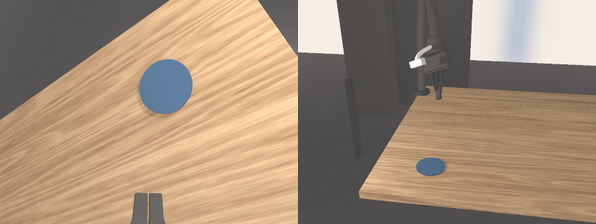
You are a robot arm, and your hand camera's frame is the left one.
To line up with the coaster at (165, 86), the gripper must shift right.
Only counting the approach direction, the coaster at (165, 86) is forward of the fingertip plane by 0.230 meters.
